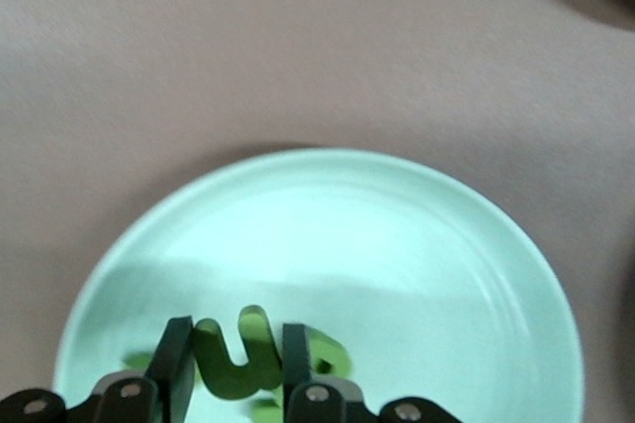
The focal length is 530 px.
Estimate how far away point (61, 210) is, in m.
0.208
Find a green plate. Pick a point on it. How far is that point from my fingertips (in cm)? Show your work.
Where the fingertips would meet: at (237, 367), depth ≈ 16.4 cm
Green plate: at (367, 247), depth ≈ 20.9 cm
Ahead = object depth - fingertip depth = 20.9 - 16.4 = 4.5 cm
Right of the fingertips ≈ 4.9 cm
Down from the fingertips ≈ -3.1 cm
Distance = √(ahead² + right² + down²) = √(4.5² + 4.9² + (-3.1)²) = 7.3 cm
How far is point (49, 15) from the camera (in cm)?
19.8
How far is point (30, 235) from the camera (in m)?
0.209
